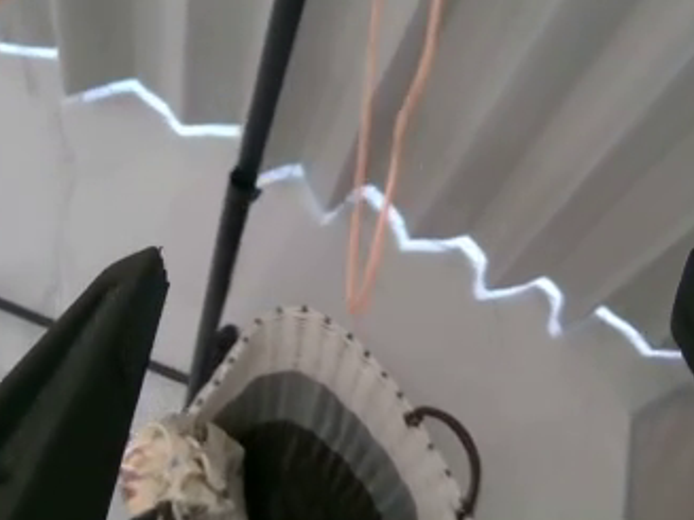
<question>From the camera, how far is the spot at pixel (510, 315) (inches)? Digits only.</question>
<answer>59.8</answer>
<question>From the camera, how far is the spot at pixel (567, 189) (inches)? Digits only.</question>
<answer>49.2</answer>
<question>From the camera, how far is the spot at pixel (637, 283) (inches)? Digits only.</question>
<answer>55.7</answer>
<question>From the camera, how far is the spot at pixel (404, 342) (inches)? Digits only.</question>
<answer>55.8</answer>
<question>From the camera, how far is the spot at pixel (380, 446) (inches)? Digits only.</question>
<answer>37.4</answer>
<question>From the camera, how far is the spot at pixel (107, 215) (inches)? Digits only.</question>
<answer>54.2</answer>
